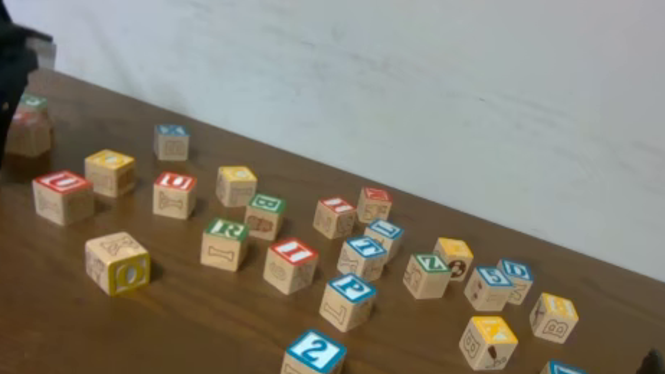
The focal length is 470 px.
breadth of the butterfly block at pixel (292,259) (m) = 0.038
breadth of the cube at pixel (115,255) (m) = 0.044
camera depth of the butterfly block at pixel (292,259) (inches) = 14.4
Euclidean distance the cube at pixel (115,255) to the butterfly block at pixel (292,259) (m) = 0.122
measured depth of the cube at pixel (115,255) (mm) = 317
